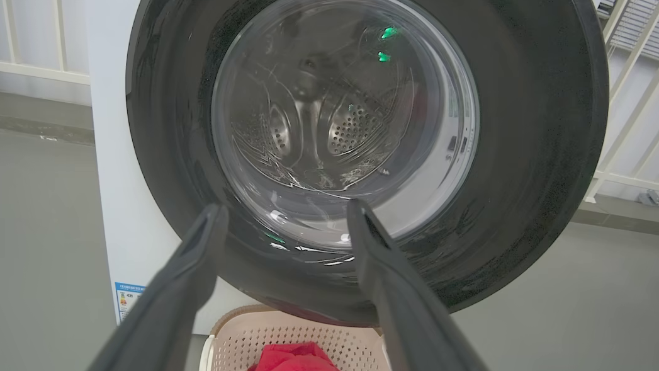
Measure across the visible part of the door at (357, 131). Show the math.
True span ≈ 43.9 cm
Endpoints: (130, 131), (604, 131)
Span in pixels = 604 − 130 = 474 px
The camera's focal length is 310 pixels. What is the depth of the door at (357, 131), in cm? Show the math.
Depth = focal length × true span ÷ span in pixels = 310 × 43.9 ÷ 474 = 28.7 cm
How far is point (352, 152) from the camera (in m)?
0.41
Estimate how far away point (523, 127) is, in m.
0.27
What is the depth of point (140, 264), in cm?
45.2
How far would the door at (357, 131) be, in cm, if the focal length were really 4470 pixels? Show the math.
Depth = focal length × true span ÷ span in pixels = 4470 × 43.9 ÷ 474 = 414.0 cm
